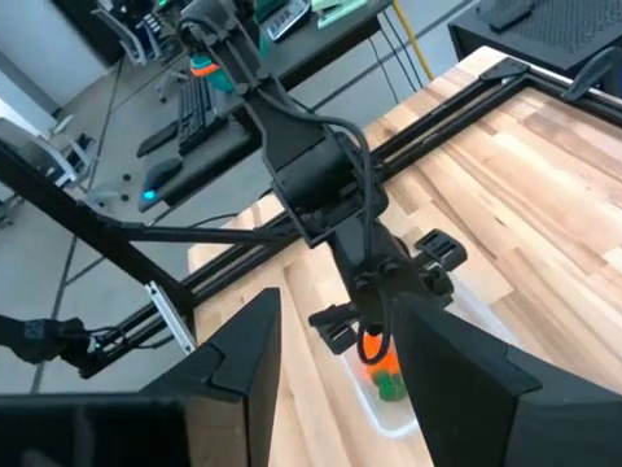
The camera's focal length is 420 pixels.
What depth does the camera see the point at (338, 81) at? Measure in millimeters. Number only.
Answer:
3000
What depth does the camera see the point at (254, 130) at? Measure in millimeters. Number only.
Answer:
1022
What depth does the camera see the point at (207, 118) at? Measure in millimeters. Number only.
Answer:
1124
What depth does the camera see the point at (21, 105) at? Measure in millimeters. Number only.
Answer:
4985
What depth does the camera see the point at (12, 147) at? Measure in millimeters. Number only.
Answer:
553
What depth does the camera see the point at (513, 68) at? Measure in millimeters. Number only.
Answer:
753
